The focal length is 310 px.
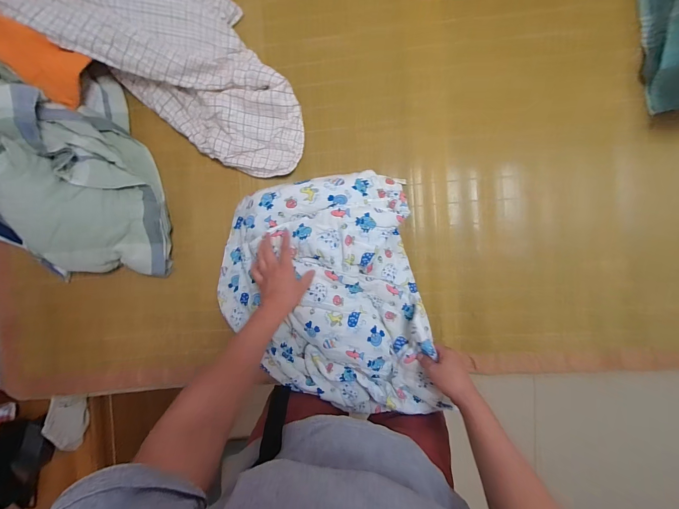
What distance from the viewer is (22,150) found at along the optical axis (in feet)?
1.963

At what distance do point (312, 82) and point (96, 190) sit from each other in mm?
509

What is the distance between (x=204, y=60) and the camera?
25.84 inches

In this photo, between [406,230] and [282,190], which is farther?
[406,230]

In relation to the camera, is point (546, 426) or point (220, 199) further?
point (546, 426)

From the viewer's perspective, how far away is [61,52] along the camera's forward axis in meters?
0.632

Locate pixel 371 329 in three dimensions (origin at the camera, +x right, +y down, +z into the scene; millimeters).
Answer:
(66, 154, 638)

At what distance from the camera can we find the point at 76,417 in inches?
31.27

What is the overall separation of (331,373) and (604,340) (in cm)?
60.2

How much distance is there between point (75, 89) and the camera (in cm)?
65.5

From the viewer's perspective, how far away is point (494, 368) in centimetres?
69.5

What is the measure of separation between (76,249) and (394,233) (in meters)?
0.658

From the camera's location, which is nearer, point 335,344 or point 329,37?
point 335,344

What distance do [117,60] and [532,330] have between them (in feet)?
3.440

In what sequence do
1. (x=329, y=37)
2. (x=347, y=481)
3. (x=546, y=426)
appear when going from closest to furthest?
(x=347, y=481), (x=329, y=37), (x=546, y=426)

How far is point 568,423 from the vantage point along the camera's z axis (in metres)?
1.828

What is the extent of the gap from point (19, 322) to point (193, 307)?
1.466 feet

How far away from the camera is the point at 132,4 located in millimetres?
624

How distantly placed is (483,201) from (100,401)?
3.634ft

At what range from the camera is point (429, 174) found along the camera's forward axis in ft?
2.287

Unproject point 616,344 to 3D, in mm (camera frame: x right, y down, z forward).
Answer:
(608, 197, 680)

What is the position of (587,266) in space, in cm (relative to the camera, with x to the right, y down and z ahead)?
(54.0, 2.7, 67.6)

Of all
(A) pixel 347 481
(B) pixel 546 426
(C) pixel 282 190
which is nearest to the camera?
(A) pixel 347 481
